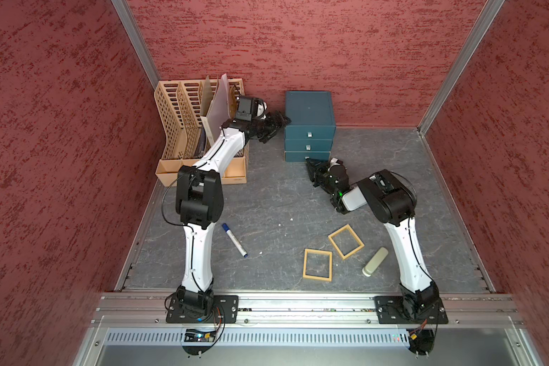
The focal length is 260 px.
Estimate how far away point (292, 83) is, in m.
1.080
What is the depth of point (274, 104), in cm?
116.7
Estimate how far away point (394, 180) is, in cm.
67.7
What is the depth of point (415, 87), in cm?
110.0
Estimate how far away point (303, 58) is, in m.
0.984
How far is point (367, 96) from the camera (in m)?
1.135
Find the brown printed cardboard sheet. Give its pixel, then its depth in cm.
(206, 88), 98.7 cm
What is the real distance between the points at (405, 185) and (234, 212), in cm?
68.5
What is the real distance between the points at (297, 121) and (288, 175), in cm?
24.2
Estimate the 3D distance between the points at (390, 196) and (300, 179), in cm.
46.1
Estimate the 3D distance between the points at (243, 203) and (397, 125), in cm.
83.4
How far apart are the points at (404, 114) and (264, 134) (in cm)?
72.8
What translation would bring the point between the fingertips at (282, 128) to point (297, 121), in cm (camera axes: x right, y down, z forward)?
5.3, -2.6, -1.7
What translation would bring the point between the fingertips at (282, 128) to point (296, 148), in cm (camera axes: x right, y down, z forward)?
5.4, 7.4, 5.3
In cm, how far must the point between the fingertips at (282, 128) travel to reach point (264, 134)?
11.5
